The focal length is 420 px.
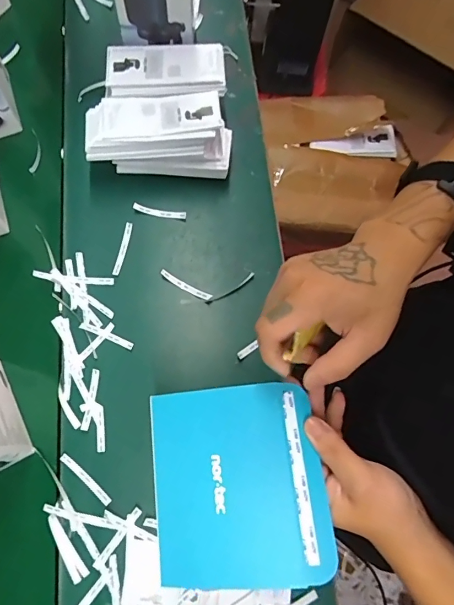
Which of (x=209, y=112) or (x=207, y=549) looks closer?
(x=207, y=549)

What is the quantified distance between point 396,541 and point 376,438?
0.247ft

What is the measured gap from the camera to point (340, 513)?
1.081 ft

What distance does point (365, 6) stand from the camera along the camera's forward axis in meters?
1.51

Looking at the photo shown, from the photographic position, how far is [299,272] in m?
0.31

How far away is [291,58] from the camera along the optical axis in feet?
3.44

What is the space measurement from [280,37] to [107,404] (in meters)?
0.91

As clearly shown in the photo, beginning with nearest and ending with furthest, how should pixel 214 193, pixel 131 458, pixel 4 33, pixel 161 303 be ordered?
pixel 131 458 → pixel 161 303 → pixel 214 193 → pixel 4 33

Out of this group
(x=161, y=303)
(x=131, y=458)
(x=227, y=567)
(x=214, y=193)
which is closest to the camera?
(x=227, y=567)

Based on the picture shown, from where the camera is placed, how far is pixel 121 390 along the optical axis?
597 mm

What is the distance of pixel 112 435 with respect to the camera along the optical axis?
0.58m

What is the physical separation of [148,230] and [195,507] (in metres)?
0.46

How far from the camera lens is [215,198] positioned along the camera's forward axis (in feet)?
2.31

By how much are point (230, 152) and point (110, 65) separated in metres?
0.24

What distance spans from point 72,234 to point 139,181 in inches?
5.76

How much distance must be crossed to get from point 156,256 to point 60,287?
0.16 metres

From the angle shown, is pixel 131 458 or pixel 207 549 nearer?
pixel 207 549

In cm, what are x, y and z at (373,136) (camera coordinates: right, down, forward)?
(31.4, -36.7, 98.2)

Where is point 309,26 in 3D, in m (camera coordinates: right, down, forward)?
(0.173, -0.606, 0.955)

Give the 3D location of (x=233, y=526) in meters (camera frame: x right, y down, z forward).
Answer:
(0.002, 0.173, 0.326)

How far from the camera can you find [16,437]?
0.53 metres

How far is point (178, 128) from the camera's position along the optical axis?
0.63 metres

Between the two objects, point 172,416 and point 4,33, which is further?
point 4,33
